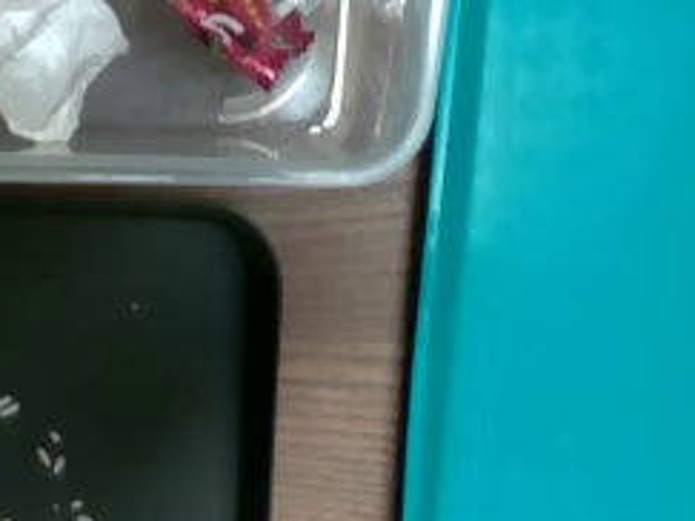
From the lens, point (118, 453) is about 32 centimeters away.
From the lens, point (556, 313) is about 33 centimeters away.
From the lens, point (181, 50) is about 30 centimeters away.
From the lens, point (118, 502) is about 32 centimeters away.
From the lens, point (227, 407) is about 32 centimeters away.
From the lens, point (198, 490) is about 32 centimeters away.
